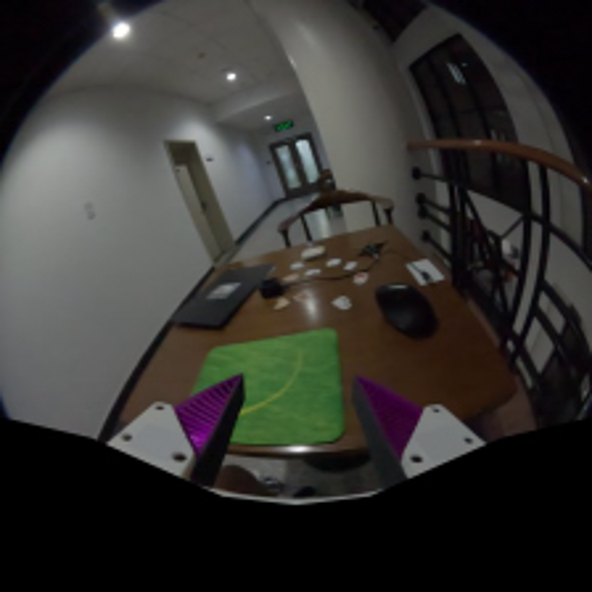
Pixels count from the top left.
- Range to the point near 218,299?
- approximately 0.62 metres
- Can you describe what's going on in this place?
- A gripper with purple-padded fingers is held over a brown wooden table in a dim, white-walled hallway. On the table are a green mat, a flat dark item, a black mouse and some small pale pieces. A chair stands at the far end, with a railing to the right and doors further back.
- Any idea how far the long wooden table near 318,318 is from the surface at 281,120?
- approximately 6.73 metres
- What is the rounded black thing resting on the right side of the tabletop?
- A computer mouse
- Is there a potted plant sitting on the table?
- No, there isn't.
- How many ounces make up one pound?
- 16 ounces
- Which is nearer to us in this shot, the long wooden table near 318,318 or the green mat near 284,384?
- the green mat
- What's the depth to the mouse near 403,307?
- approximately 0.33 metres
